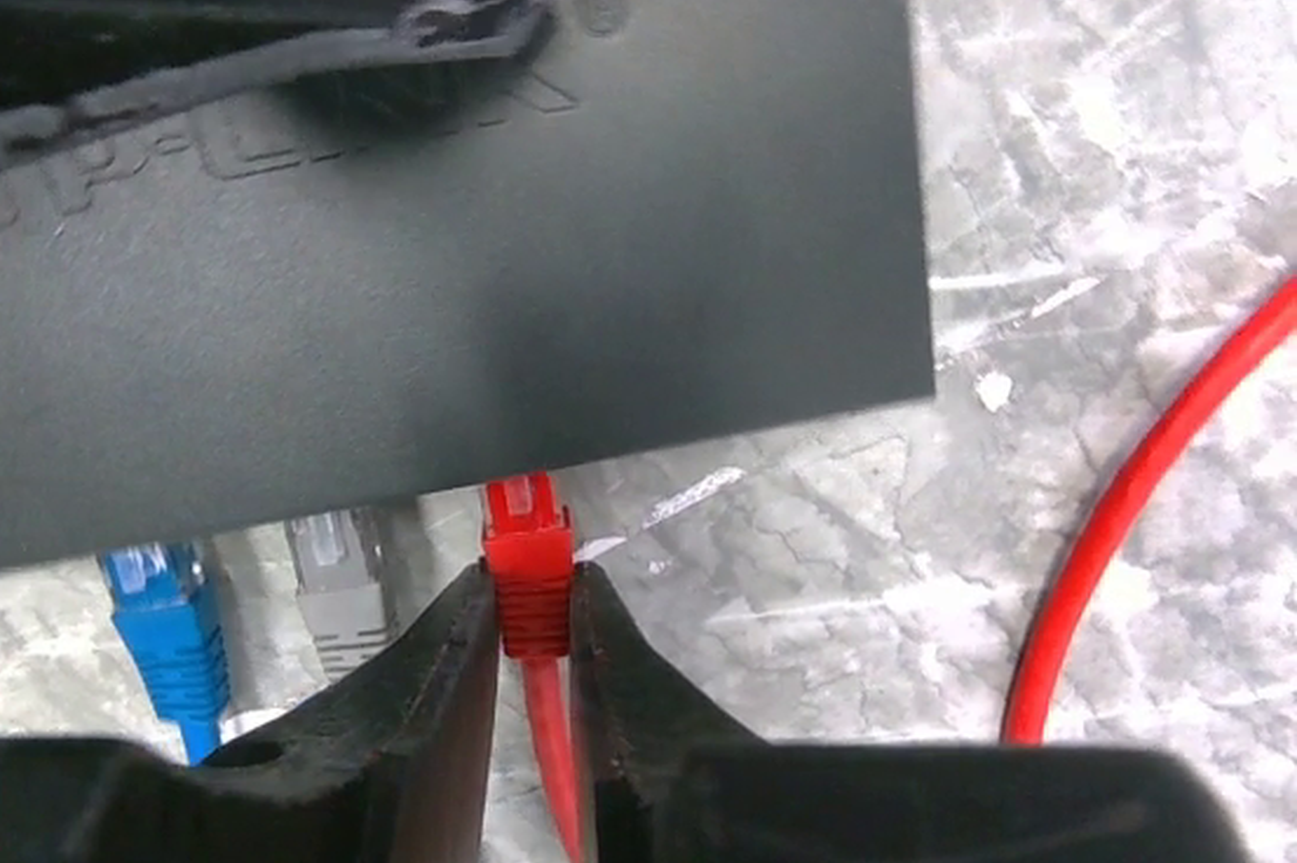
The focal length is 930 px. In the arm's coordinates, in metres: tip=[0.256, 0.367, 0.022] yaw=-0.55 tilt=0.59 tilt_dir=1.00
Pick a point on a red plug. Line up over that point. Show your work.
Red plug: at (528, 524)
Spot straight below the gripper: (530, 585)
Offset right in the image ≈ 0.000 m
Offset up in the image ≈ 0.014 m
Image right, in the arm's axes = (cos(yaw), sin(yaw)) = (cos(-0.55), sin(-0.55)) = (0.853, -0.523)
Image up, in the arm's axes = (-sin(yaw), cos(yaw)) = (0.523, 0.853)
Move = offset right × image right + offset up × image up = 0.000 × (0.853, -0.523) + 0.014 × (0.523, 0.853) = (0.007, 0.012) m
New position = tip + move = (0.256, 0.367) + (0.007, 0.012) = (0.263, 0.379) m
Length of the move = √(0.007² + 0.012²) = 0.014 m
Already lined up (within 0.02 m)? 0.014 < 0.02, so yes
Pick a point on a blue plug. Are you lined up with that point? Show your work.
Blue plug: at (167, 627)
Spot straight below the gripper: (530, 585)
Offset right in the image ≈ -0.057 m
Offset up in the image ≈ -0.003 m
Image right, in the arm's axes = (cos(yaw), sin(yaw)) = (cos(-0.55), sin(-0.55)) = (0.853, -0.523)
Image up, in the arm's axes = (-sin(yaw), cos(yaw)) = (0.523, 0.853)
Move = offset right × image right + offset up × image up = -0.057 × (0.853, -0.523) + (-0.003) × (0.523, 0.853) = (-0.050, 0.027) m
New position = tip + move = (0.256, 0.367) + (-0.050, 0.027) = (0.206, 0.394) m
Length of the move = √((-0.050)² + 0.027²) = 0.057 m
Lined up (within 0.02 m)? 0.057 ≥ 0.02, so no
